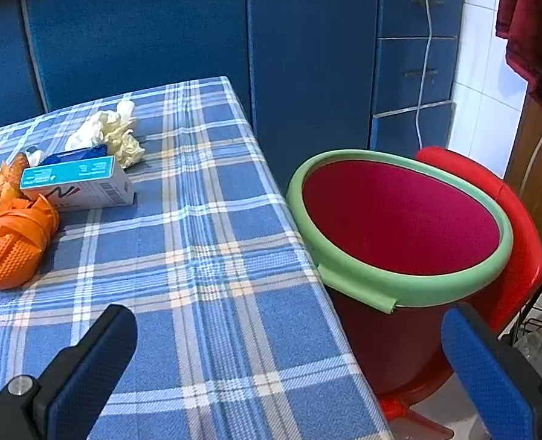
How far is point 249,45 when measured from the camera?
762 millimetres

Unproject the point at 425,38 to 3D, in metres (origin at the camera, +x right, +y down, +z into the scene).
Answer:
(0.468, -0.552, 0.962)

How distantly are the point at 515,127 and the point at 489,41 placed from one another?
29.6 cm

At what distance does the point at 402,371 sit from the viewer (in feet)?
1.296

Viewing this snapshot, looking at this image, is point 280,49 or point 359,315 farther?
point 280,49

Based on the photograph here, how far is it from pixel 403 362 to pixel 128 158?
362mm

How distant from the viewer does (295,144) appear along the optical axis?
3.219 ft

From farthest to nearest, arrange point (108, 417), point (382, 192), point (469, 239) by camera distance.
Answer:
1. point (382, 192)
2. point (469, 239)
3. point (108, 417)

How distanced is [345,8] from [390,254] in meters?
0.642

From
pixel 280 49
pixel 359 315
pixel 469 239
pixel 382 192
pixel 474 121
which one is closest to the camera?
pixel 359 315

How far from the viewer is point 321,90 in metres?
0.915

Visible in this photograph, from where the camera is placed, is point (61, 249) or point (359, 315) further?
point (359, 315)

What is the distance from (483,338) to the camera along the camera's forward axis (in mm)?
85

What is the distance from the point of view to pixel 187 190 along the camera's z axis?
1.001 ft

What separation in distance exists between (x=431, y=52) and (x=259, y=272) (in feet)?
3.553

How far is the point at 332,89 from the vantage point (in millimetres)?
927

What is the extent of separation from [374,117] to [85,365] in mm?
1086

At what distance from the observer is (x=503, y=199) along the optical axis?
1.265ft

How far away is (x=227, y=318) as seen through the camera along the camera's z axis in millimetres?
208

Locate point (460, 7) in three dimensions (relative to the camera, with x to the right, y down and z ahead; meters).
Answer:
(0.617, -0.691, 0.949)

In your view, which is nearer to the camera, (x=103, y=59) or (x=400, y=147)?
(x=103, y=59)

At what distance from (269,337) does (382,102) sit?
3.254 feet

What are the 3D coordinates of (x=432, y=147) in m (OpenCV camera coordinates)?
(0.236, -0.104, 0.498)
